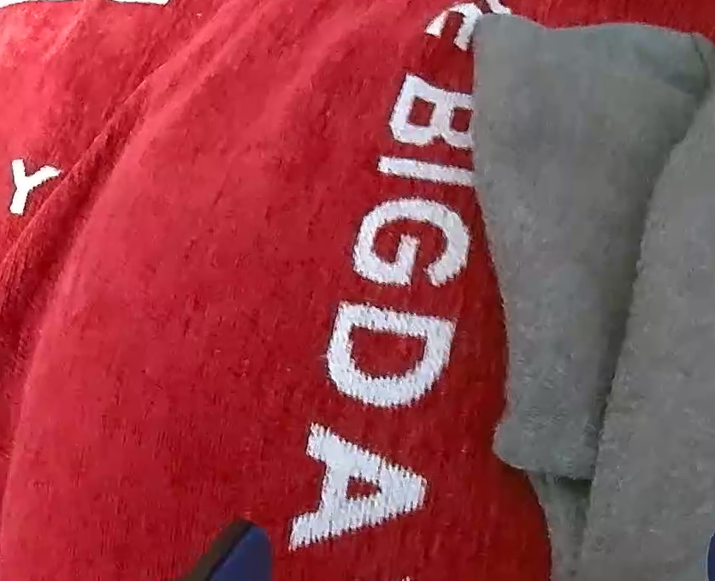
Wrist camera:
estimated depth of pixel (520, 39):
0.171 metres
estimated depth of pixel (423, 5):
0.204 metres
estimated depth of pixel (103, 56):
0.235 metres
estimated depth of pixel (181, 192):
0.188 metres
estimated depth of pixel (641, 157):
0.146 metres
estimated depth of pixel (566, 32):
0.173 metres
